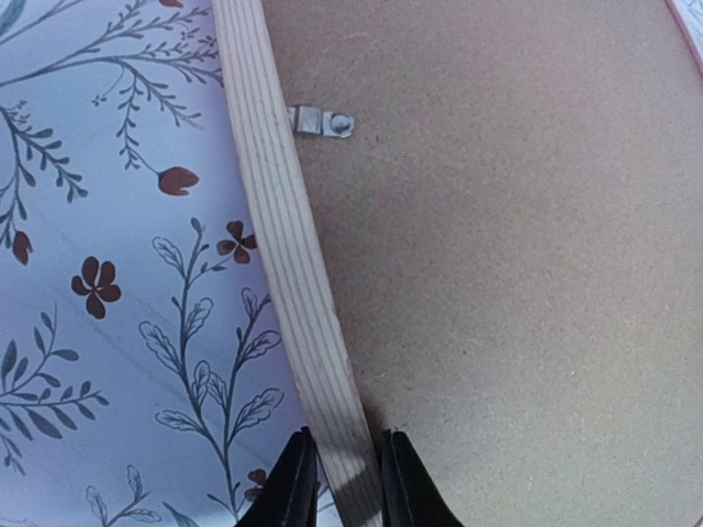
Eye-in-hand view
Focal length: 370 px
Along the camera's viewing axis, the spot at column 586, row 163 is 12 cm out.
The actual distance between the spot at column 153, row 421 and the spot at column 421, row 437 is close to 8 cm.
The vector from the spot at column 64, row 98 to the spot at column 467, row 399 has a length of 16 cm.
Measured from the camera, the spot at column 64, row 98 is 9 cm away.
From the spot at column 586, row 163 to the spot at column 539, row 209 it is 3 cm.
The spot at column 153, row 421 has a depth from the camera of 9 cm.
